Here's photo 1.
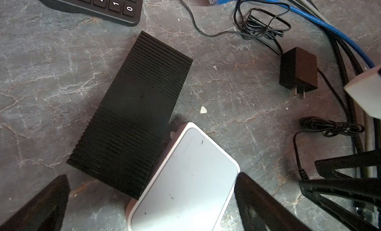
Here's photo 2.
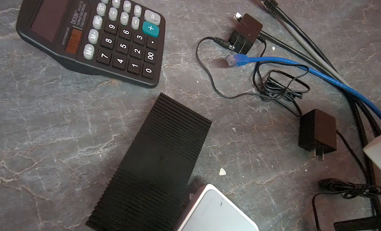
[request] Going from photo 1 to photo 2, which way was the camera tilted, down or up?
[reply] up
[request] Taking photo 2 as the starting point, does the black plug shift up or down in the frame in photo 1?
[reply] up
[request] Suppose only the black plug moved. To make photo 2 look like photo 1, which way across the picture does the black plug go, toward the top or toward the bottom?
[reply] toward the top
